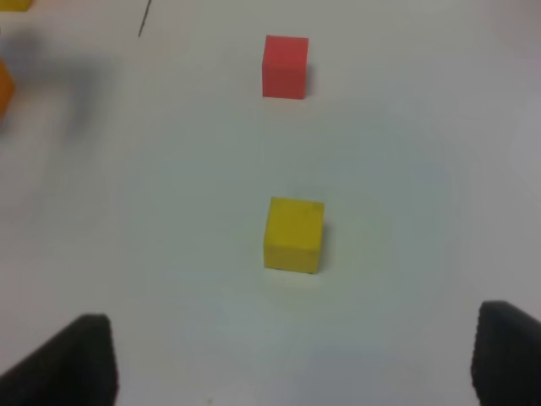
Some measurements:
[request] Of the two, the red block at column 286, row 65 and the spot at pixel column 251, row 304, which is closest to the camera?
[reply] The spot at pixel column 251, row 304.
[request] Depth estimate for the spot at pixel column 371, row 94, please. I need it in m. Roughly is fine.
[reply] 0.49 m.
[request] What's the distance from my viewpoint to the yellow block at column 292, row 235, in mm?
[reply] 361 mm.
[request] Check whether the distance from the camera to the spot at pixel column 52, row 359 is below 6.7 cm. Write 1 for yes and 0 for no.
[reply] 0
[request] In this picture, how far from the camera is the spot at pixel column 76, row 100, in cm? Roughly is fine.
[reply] 50 cm.
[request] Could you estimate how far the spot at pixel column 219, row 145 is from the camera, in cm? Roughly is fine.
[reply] 46 cm.
